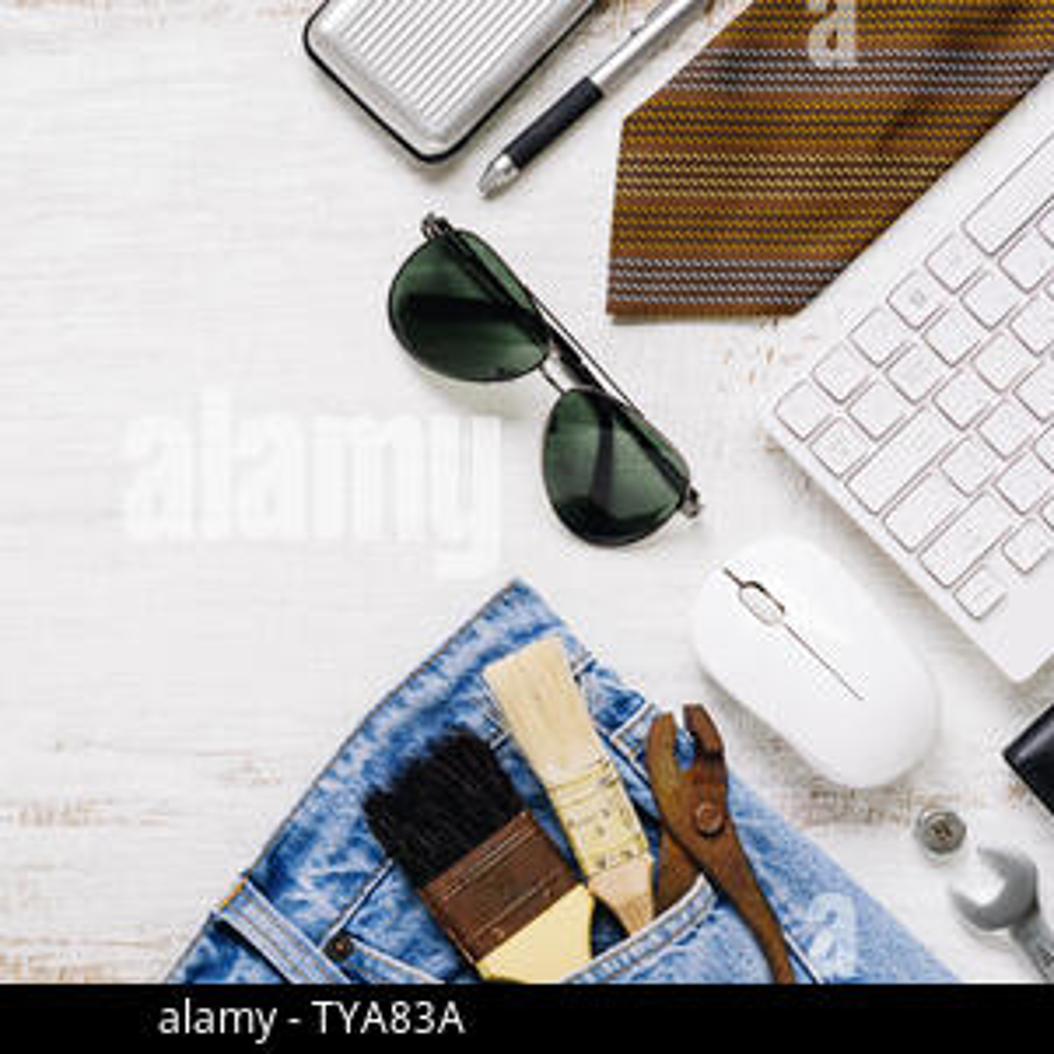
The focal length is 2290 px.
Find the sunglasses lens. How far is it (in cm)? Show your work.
Location: (467, 313)
Endpoints: (407, 260), (534, 369)
Size in pixels = √((534 - 407)² + (369 - 260)²) = 167 px
Real size ≈ 6.2 cm
Distance from the camera = focal length · real size / size in pixels = 2290 · 6.2 / 167 = 85.0 cm
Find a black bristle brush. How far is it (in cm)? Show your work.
Location: (484, 866)
Endpoints: (411, 765), (565, 975)
Size in pixels = √((565 - 411)² + (975 - 765)²) = 260 px
Real size ≈ 9.6 cm
Distance from the camera = focal length · real size / size in pixels = 2290 · 9.6 / 260 = 84.6 cm
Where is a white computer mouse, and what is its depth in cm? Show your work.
Location: (817, 663)
Endpoints: (723, 569), (915, 761)
Size in pixels = √((915 - 723)² + (761 - 569)²) = 272 px
Real size ≈ 9.8 cm
Distance from the camera = focal length · real size / size in pixels = 2290 · 9.8 / 272 = 82.5 cm
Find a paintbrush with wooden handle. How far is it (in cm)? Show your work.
Location: (576, 775)
Endpoints: (519, 653), (646, 922)
Size in pixels = √((646 - 519)² + (922 - 653)²) = 297 px
Real size ≈ 11.0 cm
Distance from the camera = focal length · real size / size in pixels = 2290 · 11.0 / 297 = 84.8 cm
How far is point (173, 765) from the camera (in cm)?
88.2
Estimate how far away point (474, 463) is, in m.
0.873
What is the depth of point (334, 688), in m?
0.875
